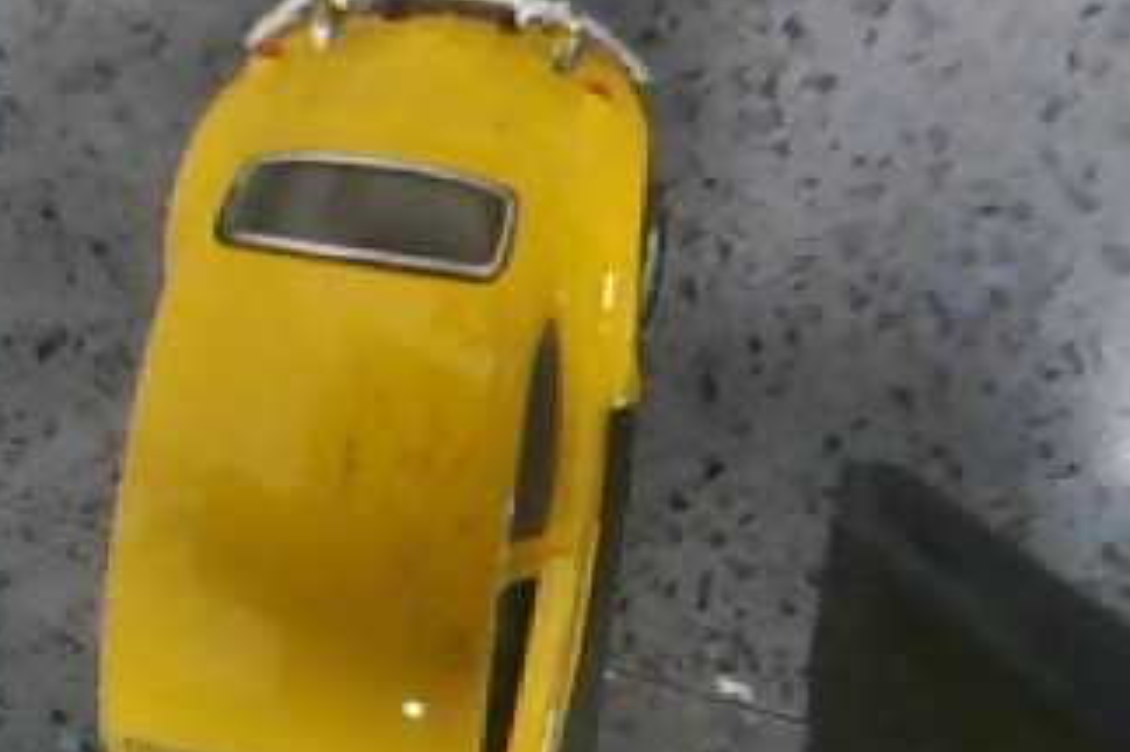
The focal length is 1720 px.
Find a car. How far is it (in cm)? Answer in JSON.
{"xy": [372, 470], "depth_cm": 13.6}
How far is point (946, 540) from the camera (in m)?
0.104
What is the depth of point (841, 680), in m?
0.114
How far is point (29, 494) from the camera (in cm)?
19.1
